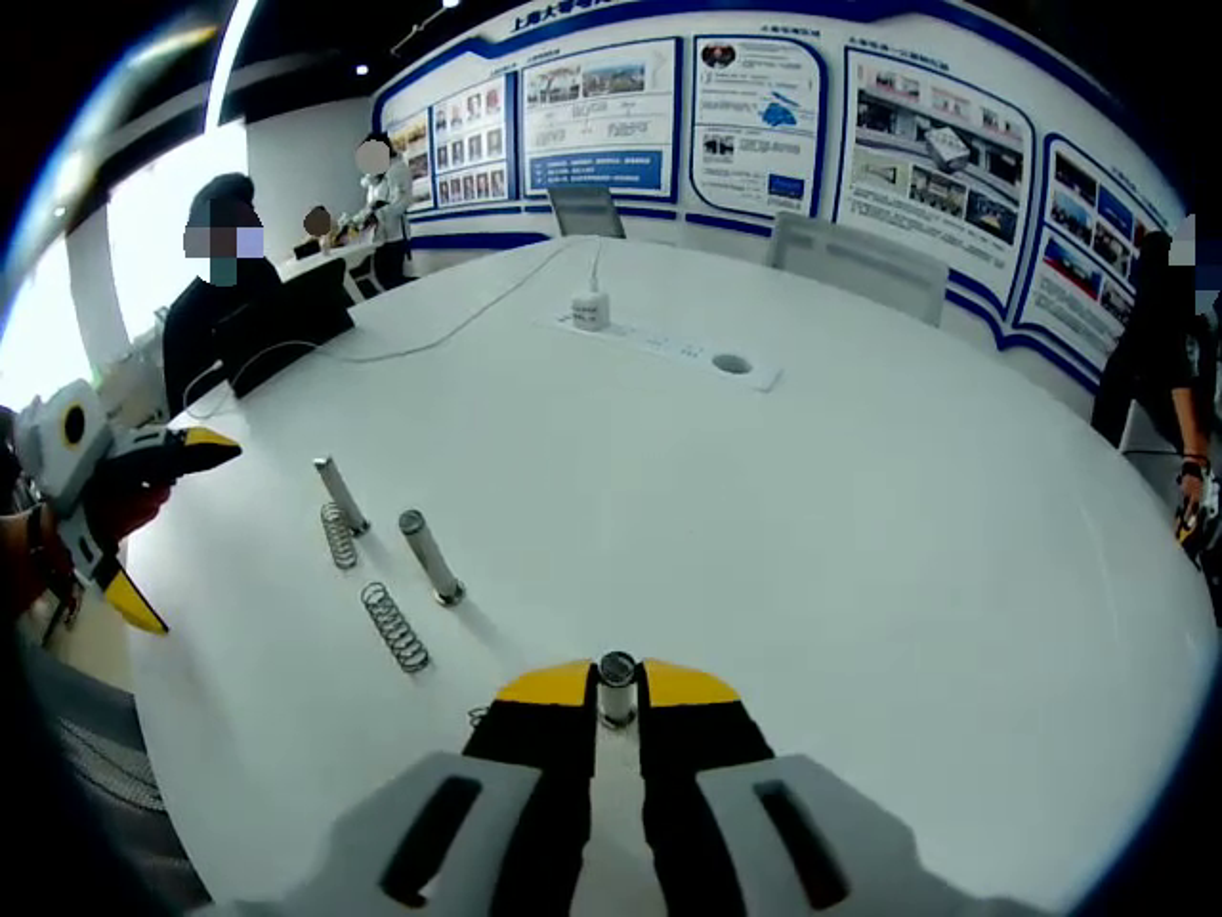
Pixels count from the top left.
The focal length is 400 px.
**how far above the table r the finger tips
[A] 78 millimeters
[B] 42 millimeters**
B

